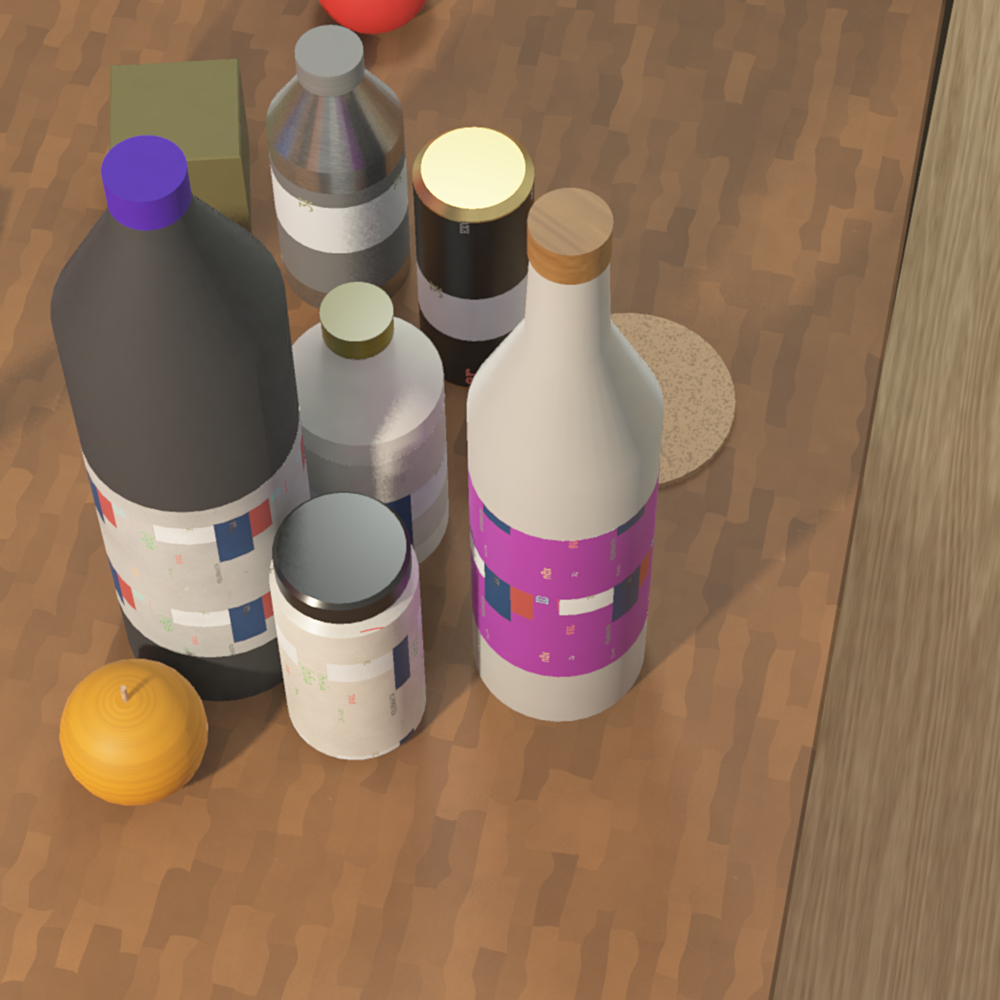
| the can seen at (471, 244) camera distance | 1.18 metres |
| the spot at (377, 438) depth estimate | 1.13 metres |
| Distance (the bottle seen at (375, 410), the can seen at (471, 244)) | 0.10 metres |
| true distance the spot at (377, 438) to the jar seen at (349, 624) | 0.09 metres |
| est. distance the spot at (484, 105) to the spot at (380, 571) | 0.38 metres |
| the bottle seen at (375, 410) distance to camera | 1.13 metres |
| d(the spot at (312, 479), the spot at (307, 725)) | 0.11 metres |
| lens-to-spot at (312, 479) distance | 1.17 metres |
